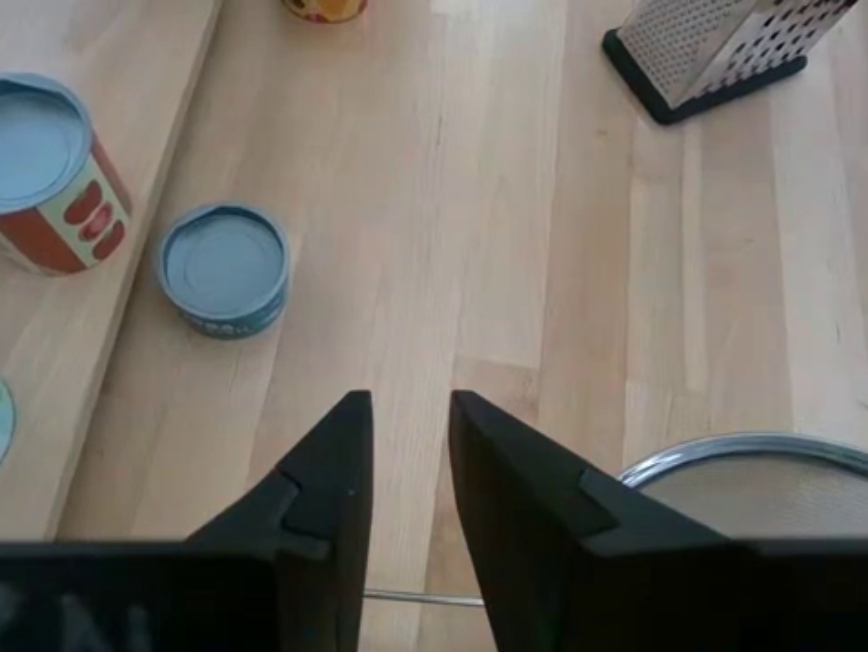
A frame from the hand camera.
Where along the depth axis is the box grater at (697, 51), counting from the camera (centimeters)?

Roughly 33.8 centimeters from the viewpoint.

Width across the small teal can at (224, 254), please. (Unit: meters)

About 0.064 meters across.

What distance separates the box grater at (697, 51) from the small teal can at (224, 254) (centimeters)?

29.5 centimeters

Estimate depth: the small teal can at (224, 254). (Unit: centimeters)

Roughly 29.9 centimeters.

